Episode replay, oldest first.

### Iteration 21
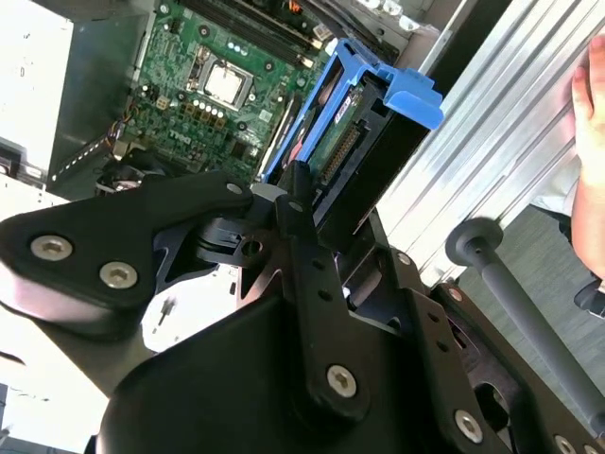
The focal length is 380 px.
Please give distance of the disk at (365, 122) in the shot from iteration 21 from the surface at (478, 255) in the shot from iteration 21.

17.5 inches


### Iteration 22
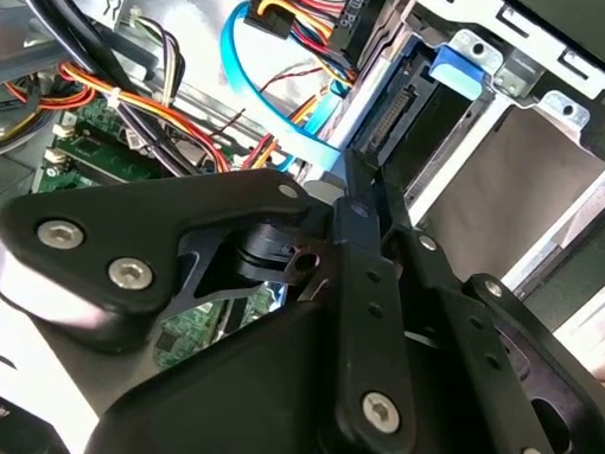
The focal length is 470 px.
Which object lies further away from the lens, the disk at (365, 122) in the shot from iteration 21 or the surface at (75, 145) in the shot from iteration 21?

The surface at (75, 145) in the shot from iteration 21, it's more distant.


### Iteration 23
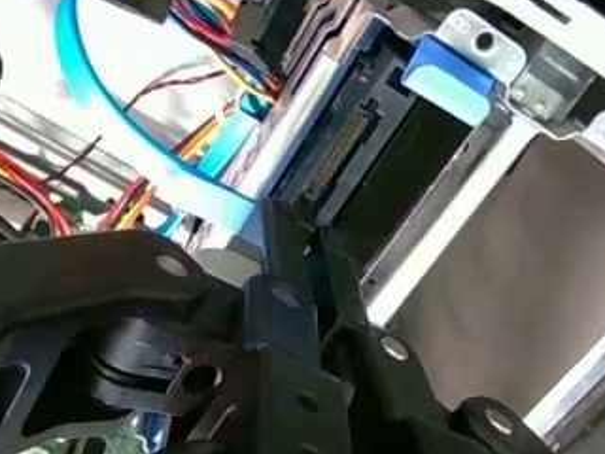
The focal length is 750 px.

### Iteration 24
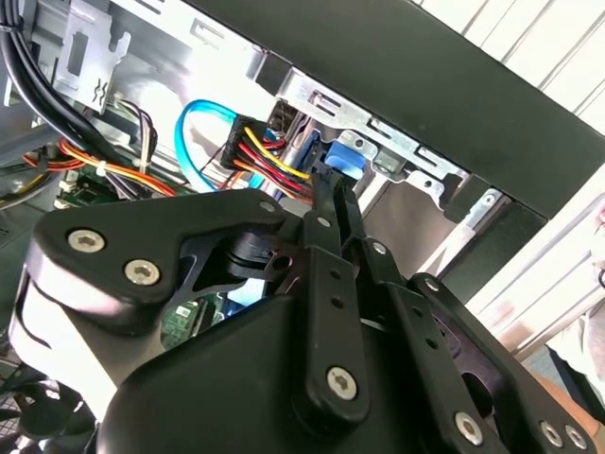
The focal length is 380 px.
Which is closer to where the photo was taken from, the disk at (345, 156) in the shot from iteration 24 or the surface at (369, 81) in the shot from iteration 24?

Pretty sure it's the surface at (369, 81) in the shot from iteration 24.

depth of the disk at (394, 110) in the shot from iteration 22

6.1 inches or so.

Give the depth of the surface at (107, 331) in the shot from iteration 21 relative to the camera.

Estimated at 2.6 inches.

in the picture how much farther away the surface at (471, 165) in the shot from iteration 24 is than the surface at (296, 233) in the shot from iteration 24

1.0 inches, approximately.

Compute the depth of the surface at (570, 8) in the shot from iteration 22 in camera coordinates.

4.6 inches or so.

